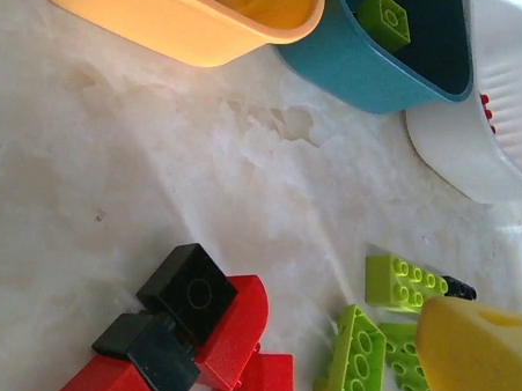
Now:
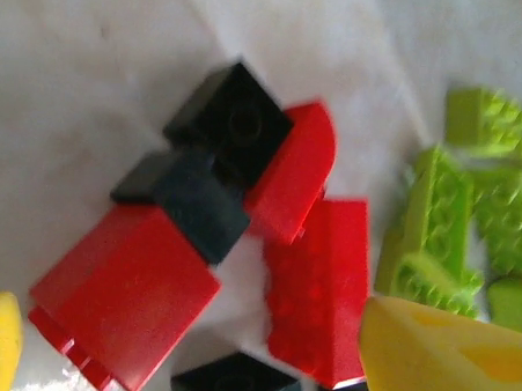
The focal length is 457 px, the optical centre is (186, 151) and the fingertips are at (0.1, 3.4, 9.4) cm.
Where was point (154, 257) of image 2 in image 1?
out of view
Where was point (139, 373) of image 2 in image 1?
out of view
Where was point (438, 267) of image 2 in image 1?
out of view
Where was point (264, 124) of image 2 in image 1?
[213, 295]
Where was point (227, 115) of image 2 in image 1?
[186, 287]
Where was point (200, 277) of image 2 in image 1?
out of view
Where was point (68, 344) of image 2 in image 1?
out of view
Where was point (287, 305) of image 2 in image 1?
out of view
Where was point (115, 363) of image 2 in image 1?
out of view
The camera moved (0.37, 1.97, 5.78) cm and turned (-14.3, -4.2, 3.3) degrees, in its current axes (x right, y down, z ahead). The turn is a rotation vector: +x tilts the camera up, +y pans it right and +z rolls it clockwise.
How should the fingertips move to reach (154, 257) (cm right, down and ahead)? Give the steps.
In image 1: out of view, so can't triangulate
Depth ≈ 12.3 cm
Right of the camera = (x − centre x) × depth / focal length = (154 − 186) × 12.3 / 457 = -0.9 cm
Down from the camera = (y − centre y) × depth / focal length = (257 − 151) × 12.3 / 457 = 2.9 cm
Offset = (right, down, depth) − fingertips = (-0.9, 2.9, 12.3) − (0.1, 3.4, 9.4) = (-1.0, -0.5, 2.9) cm
Between the fingers? no
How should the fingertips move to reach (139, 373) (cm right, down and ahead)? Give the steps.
In image 1: out of view, so can't triangulate
Depth ≈ 11.7 cm
Right of the camera = (x − centre x) × depth / focal length = (139 − 186) × 11.7 / 457 = -1.2 cm
Down from the camera = (y − centre y) × depth / focal length = (373 − 151) × 11.7 / 457 = 5.7 cm
Offset = (right, down, depth) − fingertips = (-1.2, 5.7, 11.7) − (0.1, 3.4, 9.4) = (-1.3, 2.3, 2.3) cm
Between the fingers? no
